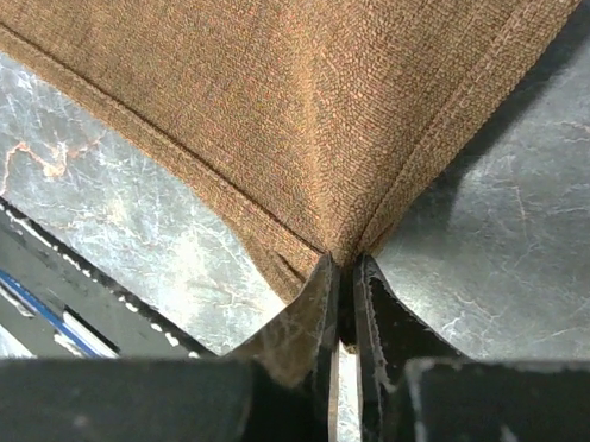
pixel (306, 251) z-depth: 17cm
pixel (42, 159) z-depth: 30cm
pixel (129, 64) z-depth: 19cm
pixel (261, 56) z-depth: 16cm
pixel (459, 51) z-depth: 12cm
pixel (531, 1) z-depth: 11cm
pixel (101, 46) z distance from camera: 20cm
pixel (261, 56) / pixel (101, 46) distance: 7cm
